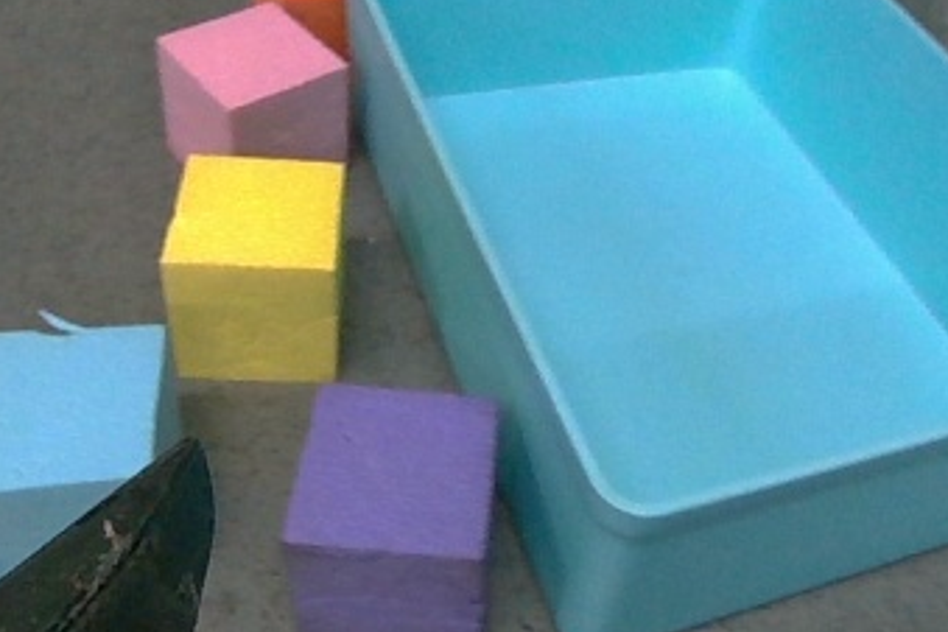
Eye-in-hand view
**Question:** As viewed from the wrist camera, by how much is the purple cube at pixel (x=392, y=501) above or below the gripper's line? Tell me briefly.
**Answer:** That's 15.6 centimetres down, gripper frame.

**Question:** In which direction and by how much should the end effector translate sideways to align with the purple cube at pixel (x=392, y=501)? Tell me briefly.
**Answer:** 5.5 centimetres left.

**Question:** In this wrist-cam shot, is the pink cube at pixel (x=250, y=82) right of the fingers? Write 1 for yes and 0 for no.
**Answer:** 0

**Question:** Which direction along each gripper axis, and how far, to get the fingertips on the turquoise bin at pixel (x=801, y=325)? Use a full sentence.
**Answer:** The gripper should go 9.5 centimetres right, 20.7 centimetres down and 31.3 centimetres forward.

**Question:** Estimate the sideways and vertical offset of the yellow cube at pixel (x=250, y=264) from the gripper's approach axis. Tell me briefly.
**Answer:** You'd move 11.1 centimetres left and 12.8 centimetres down.

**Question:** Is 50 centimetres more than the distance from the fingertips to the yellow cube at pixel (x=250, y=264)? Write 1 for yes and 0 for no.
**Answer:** 1

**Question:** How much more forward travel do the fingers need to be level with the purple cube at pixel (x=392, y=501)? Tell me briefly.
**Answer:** 15.6 centimetres.

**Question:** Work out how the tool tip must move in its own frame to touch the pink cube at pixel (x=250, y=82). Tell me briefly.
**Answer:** It's 13.3 centimetres left, 10.6 centimetres down and 33.9 centimetres forward.

